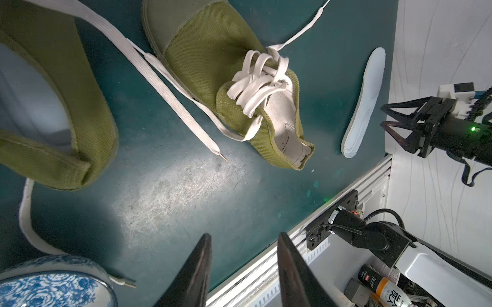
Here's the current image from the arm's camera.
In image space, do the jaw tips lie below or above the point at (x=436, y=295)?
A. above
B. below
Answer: A
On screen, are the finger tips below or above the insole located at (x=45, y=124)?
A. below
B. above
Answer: A
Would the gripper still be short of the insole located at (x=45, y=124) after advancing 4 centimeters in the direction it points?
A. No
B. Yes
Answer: B
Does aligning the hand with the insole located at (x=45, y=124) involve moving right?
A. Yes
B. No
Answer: B
